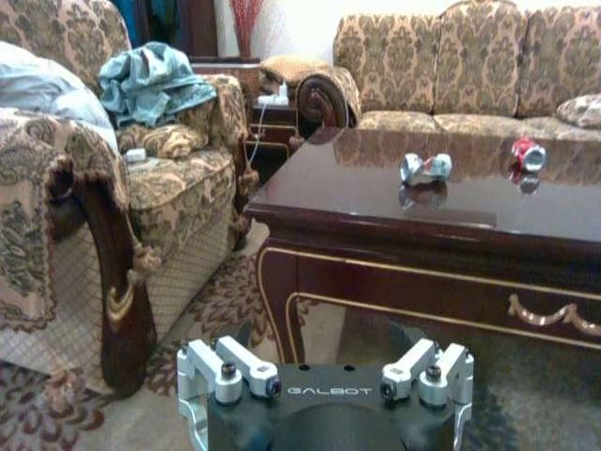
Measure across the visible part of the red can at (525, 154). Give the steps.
Physical span ≈ 9.7 cm
Edges: (513, 154), (545, 154)
Apparent span = 545 − 513 = 32 px
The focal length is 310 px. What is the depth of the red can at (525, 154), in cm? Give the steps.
Distance from the camera = focal length × physical span / apparent span = 310 × 9.7 / 32 = 94.0 cm
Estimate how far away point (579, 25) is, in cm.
187.7
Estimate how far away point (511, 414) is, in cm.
90.6
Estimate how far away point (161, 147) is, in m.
1.22
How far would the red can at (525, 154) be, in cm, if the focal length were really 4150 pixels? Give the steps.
Distance from the camera = focal length × physical span / apparent span = 4150 × 9.7 / 32 = 1258.0 cm
